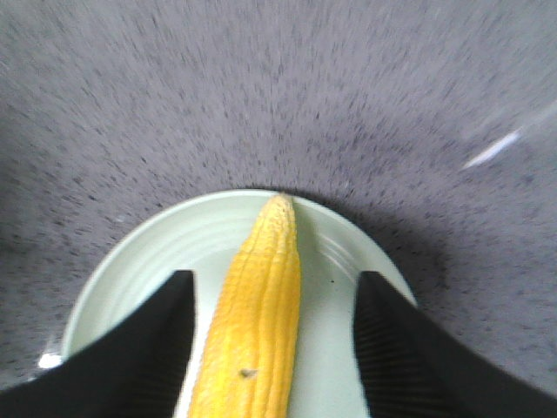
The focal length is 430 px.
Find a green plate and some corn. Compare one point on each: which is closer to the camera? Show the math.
Green plate: at (196, 235), depth ≈ 25.5 cm
Corn: at (244, 378), depth ≈ 20.1 cm
Comparison: 20.1 < 25.5
Answer: corn
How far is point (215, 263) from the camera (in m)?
0.260
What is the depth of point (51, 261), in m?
0.264
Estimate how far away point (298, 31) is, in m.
0.299
